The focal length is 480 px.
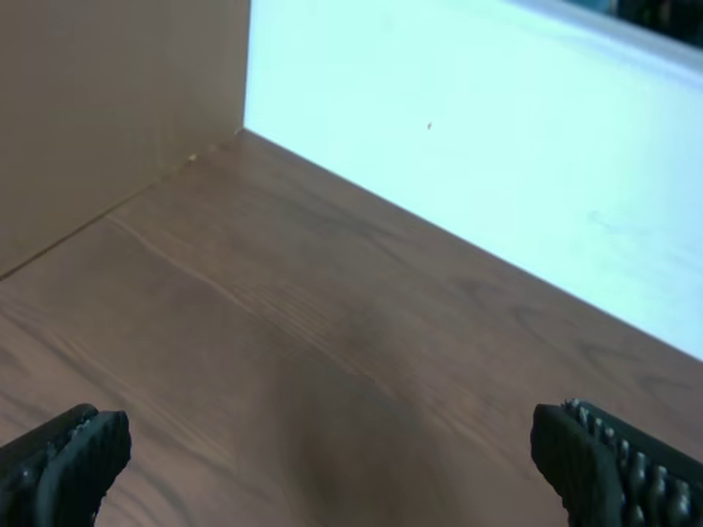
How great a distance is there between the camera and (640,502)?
70 mm

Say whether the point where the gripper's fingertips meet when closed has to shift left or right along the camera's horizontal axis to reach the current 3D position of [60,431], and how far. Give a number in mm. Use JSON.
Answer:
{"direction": "left", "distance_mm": 44}

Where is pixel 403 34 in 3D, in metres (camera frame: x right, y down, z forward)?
(0.073, -0.328, 0.683)

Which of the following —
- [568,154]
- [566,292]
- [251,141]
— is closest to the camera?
[568,154]

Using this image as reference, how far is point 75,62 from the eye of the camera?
538 millimetres

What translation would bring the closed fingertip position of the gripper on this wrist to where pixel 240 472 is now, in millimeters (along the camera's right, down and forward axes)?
(-114, 190, 407)

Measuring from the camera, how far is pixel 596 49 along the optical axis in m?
0.59

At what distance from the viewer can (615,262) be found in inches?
29.03

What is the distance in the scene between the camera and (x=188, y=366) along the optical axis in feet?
1.87

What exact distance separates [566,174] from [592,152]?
46 mm

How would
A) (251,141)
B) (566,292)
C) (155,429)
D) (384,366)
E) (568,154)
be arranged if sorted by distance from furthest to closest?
(251,141), (566,292), (568,154), (384,366), (155,429)

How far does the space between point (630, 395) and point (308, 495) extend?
0.48m

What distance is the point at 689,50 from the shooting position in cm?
57.2

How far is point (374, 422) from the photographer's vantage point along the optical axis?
57.4cm

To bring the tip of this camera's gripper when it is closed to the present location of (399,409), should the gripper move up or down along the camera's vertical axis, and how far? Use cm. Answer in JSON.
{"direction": "down", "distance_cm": 14.7}

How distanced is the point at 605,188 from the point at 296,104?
51.3cm

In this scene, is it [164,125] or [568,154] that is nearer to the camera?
[568,154]

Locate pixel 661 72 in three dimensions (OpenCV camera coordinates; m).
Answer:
(0.366, -0.226, 0.573)

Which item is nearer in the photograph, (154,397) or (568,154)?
(154,397)

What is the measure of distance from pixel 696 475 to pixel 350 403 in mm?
539

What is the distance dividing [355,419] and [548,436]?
0.50 metres

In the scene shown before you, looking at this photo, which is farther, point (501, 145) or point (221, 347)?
point (501, 145)

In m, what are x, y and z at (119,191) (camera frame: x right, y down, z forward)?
(-0.357, -0.111, 0.712)

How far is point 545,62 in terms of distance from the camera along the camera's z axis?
2.040 feet

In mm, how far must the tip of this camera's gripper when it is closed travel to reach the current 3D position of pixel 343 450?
482

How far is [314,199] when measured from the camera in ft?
2.72

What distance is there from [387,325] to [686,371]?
468 millimetres
